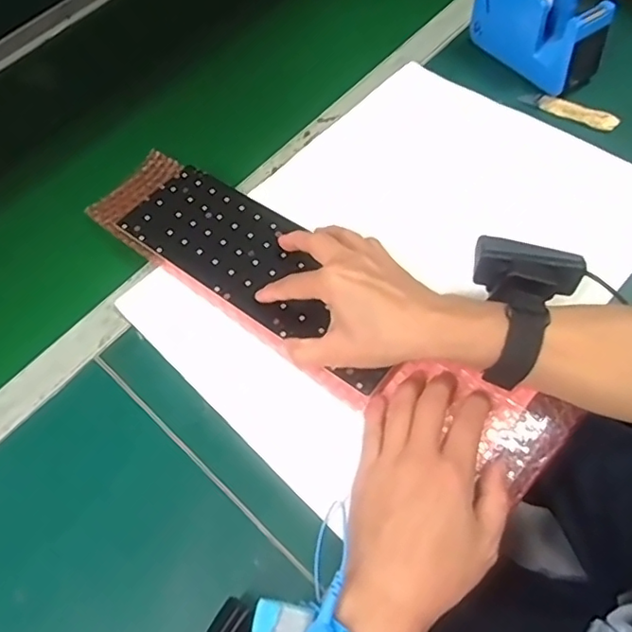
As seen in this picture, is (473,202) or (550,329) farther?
(473,202)

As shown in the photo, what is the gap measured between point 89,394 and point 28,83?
679 millimetres

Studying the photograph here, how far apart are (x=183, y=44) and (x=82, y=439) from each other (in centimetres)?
80.5

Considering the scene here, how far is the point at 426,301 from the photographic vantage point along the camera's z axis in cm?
37.9

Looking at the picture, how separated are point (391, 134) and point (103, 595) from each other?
52.2 cm

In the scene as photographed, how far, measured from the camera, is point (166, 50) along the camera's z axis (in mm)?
983

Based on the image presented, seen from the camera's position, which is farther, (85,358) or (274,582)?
(85,358)

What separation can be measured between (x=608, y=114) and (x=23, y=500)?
0.574 m

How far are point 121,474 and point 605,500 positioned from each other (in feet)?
1.644

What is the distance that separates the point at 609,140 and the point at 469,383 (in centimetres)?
27.0

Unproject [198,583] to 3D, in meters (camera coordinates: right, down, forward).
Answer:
(-0.074, 0.169, 0.375)

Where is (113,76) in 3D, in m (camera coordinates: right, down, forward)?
(-0.340, -0.402, 0.946)

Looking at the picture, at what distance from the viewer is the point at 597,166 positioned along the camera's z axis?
0.516m

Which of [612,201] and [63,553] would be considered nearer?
[63,553]

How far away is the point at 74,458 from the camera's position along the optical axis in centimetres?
42.6

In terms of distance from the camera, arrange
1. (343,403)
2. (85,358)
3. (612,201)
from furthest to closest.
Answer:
(612,201) → (85,358) → (343,403)

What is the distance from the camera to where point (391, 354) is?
379 millimetres

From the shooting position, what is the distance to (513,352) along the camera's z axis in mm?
372

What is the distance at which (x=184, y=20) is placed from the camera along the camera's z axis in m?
0.984

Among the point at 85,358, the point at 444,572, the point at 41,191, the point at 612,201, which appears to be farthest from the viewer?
the point at 41,191

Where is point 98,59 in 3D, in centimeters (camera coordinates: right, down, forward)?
(-35.6, -42.1, 92.5)

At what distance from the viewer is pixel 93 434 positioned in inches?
17.08

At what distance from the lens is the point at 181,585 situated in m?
0.375
